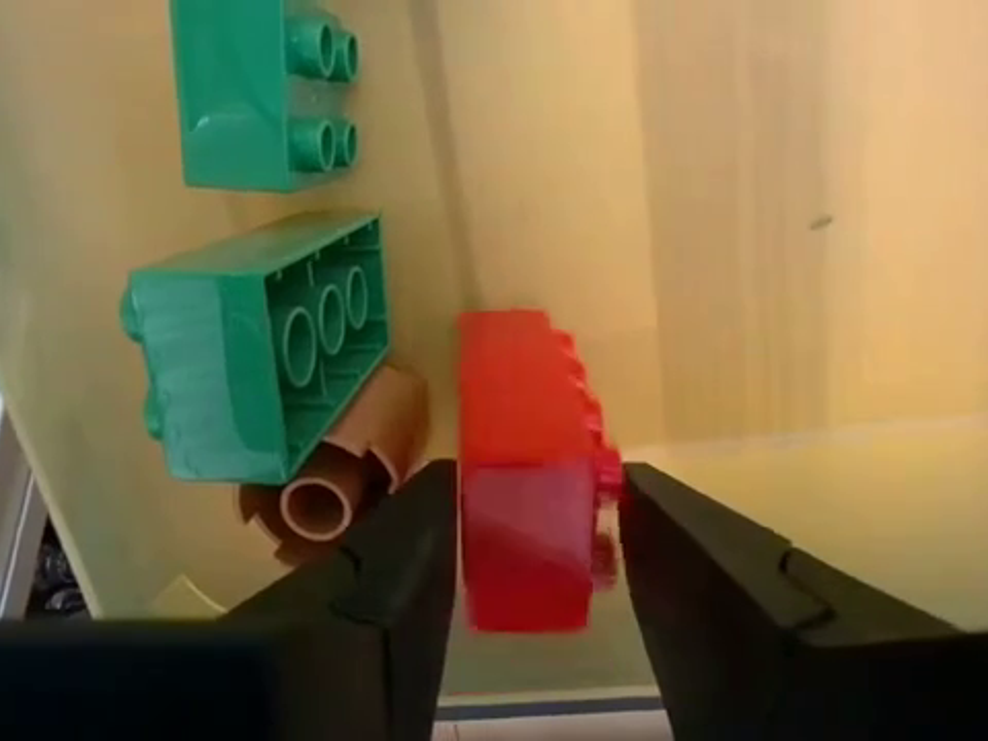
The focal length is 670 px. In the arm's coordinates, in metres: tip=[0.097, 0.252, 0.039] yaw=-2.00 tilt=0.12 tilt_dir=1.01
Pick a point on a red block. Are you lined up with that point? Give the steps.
Red block: pixel (532, 431)
Where the gripper would land: (543, 486)
Offset right in the picture ~ -0.002 m
Offset up in the picture ~ 0.013 m
Picture right, in the arm's axes = (cos(yaw), sin(yaw)) = (cos(-2.00), sin(-2.00)) = (-0.416, -0.909)
Picture up, in the arm's axes = (-sin(yaw), cos(yaw)) = (0.909, -0.416)
Move = offset right * picture right + offset up * picture up = -0.002 * (-0.416, -0.909) + 0.013 * (0.909, -0.416) = (0.013, -0.004) m
New position = tip + move = (0.097, 0.252) + (0.013, -0.004) = (0.110, 0.248) m
Distance to move = sqrt(0.013**2 + (-0.004)**2) = 0.014 m
Lined up (within 0.02 m)? 0.014 < 0.02, so yes
